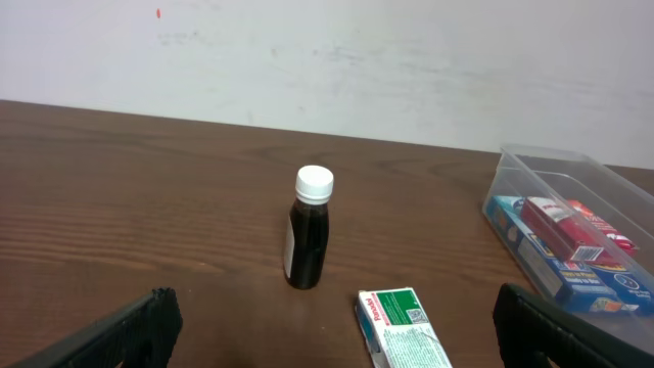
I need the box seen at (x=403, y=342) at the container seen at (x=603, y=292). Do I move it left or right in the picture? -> right
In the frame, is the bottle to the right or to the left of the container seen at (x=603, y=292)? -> left
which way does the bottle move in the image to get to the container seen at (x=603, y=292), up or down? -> down
